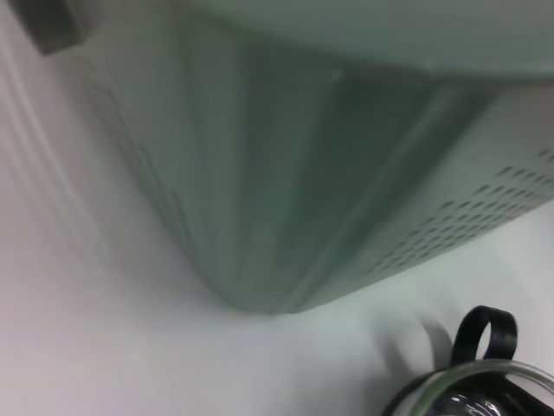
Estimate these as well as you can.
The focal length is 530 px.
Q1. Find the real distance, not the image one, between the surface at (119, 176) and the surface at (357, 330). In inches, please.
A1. About 5.0 inches.

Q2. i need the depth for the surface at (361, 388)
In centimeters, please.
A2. I'd estimate 21.7 centimeters.

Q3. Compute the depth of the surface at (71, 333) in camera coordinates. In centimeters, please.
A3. It's roughly 21.3 centimeters from the lens.

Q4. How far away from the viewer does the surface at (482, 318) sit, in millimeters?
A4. That's 209 millimeters.

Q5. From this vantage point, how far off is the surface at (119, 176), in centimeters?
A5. It's 24.0 centimeters away.

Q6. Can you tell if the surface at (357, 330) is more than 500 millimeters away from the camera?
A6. no

